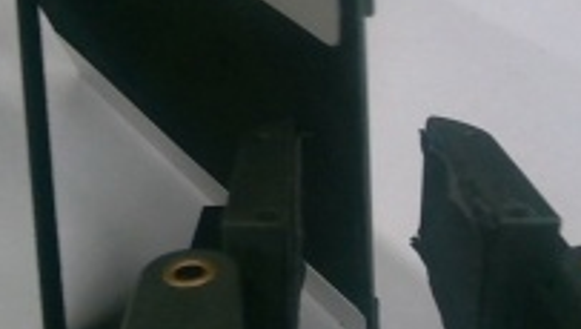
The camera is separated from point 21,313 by 18.6 centimeters.
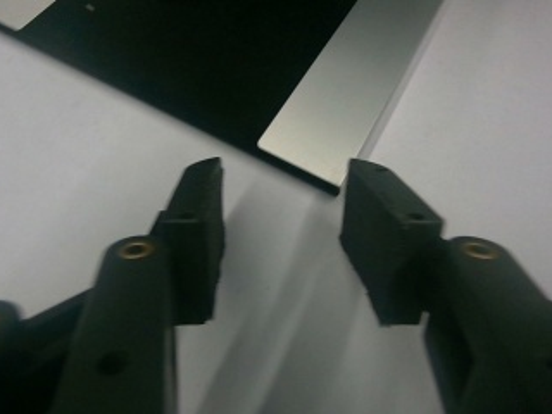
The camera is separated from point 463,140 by 12.6 centimeters.
